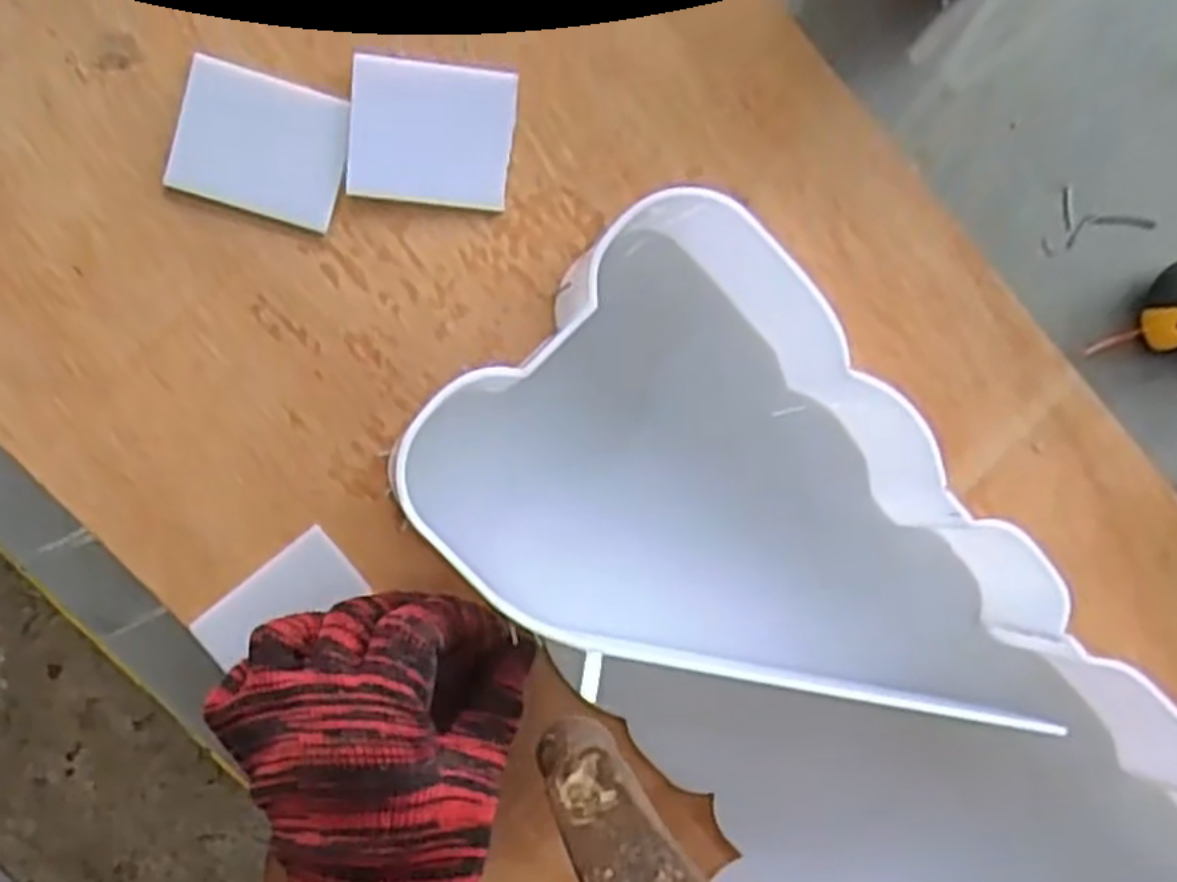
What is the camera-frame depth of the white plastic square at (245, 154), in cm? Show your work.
Opposite edges: (176, 121), (343, 172)
Physical span across the line of sight ≈ 6.6 cm
Span in pixels = sqrt((343 - 176)^2 + (172 - 121)^2) = 175 px
Focal length ≈ 1010 px
Distance = focal length * physical span / span in pixels = 1010 * 6.6 / 175 = 38.1 cm
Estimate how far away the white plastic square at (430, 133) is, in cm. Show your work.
Opposite edges: (348, 124), (512, 144)
Physical span across the line of sight ≈ 6.3 cm
Span in pixels = sqrt((512 - 348)^2 + (144 - 124)^2) = 165 px
Distance = focal length * physical span / span in pixels = 1010 * 6.3 / 165 = 38.6 cm
